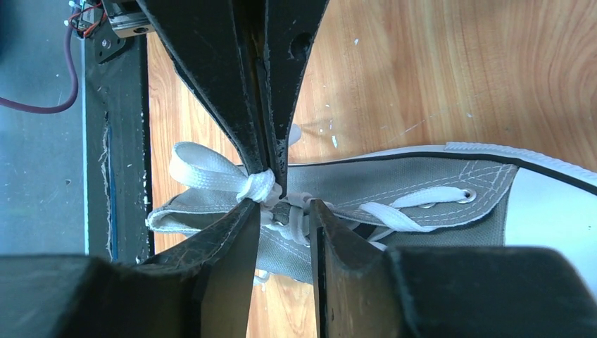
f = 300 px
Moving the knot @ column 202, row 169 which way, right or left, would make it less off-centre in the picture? right
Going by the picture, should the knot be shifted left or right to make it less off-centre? right
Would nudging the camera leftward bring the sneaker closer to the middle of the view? no
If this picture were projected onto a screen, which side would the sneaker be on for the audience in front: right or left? right
